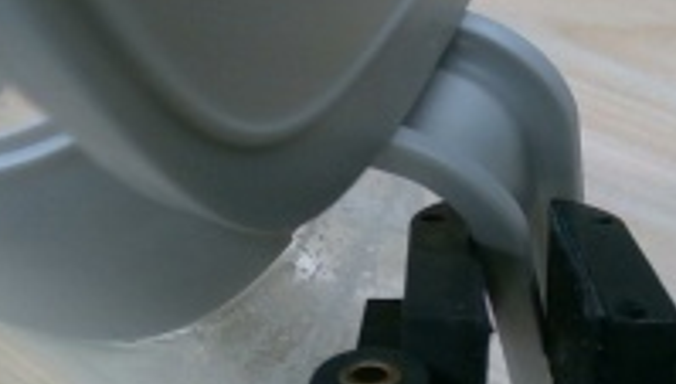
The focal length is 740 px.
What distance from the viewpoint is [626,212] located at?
0.562ft

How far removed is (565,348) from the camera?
85mm

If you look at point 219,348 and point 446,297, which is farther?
point 219,348

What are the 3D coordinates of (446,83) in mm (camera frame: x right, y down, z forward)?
(14, -14, 95)

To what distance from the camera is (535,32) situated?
0.706ft

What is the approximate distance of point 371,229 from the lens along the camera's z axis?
175 millimetres

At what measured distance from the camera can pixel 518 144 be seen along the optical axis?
10.2 cm

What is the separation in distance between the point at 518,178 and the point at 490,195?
0.016 metres

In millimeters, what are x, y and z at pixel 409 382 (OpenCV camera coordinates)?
(7, 18, 69)

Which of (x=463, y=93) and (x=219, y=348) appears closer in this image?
(x=463, y=93)

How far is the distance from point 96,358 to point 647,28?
17.1 centimetres

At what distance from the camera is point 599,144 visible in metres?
0.185

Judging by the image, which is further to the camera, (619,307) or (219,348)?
(219,348)

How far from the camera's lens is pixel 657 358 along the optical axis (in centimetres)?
7.0

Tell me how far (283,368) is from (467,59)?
97mm

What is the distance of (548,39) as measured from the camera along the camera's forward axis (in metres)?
0.213
